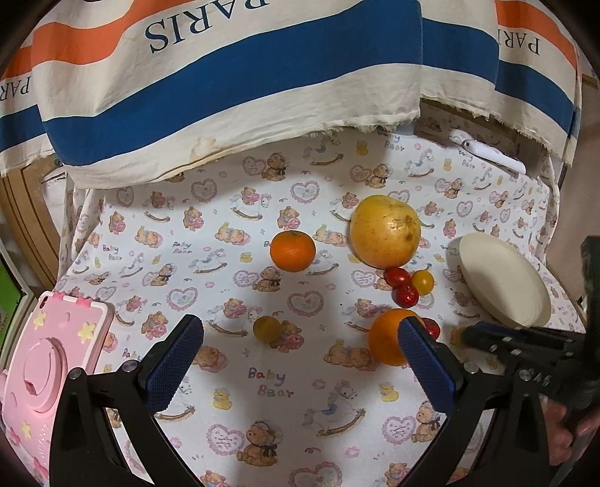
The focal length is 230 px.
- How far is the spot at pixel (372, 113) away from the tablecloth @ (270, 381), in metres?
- Approximately 0.223 metres.
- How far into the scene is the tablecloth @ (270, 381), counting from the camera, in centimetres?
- Approximately 16.2 centimetres.
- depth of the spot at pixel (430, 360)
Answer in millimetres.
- Approximately 72 millimetres.
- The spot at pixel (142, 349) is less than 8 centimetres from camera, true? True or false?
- False.
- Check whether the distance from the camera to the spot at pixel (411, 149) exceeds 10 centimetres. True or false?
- True.
